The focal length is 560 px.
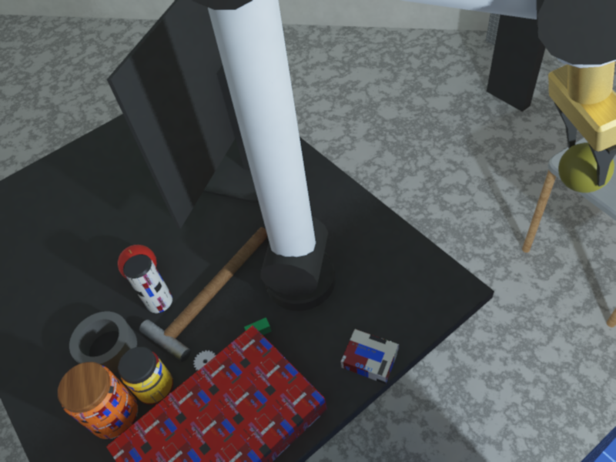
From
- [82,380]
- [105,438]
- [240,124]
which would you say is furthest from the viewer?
[105,438]

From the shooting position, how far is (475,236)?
215.1 centimetres

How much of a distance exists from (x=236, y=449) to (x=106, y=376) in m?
0.235

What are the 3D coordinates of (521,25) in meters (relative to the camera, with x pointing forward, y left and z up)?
(2.274, -0.867, 0.833)

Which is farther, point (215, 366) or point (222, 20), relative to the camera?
point (215, 366)

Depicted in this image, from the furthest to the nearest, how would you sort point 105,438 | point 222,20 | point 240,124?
point 105,438 > point 240,124 > point 222,20

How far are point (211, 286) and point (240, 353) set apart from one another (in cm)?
17.7

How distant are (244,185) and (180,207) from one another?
0.232 metres

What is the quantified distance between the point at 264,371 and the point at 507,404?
3.633 ft

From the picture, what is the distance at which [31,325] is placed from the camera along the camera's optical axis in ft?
3.665

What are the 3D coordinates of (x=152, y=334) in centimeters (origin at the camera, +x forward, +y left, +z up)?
(104.7, 29.1, -19.3)

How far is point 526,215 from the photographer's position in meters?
2.185

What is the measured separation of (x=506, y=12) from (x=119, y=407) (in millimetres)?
798

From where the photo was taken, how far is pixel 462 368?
6.034ft

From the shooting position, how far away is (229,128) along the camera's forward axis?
3.922ft

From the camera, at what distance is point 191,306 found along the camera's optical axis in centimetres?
107.5

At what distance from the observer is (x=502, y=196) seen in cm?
225.6

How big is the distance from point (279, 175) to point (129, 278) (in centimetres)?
37.5

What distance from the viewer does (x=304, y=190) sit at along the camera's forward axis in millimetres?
880

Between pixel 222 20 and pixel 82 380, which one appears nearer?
pixel 222 20

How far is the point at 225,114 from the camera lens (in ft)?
3.824

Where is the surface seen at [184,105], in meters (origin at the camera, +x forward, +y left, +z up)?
(1.008, 0.222, 0.227)

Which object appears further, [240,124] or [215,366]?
[215,366]
